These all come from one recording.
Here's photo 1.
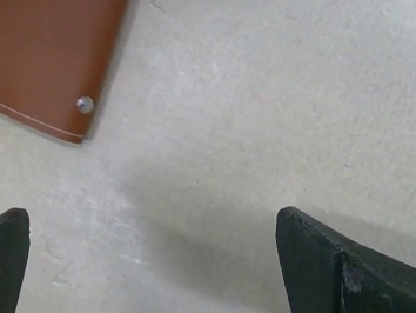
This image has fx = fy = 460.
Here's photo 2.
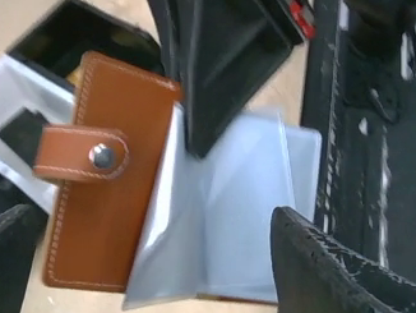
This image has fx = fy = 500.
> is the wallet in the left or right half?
left
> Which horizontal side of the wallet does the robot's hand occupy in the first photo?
right
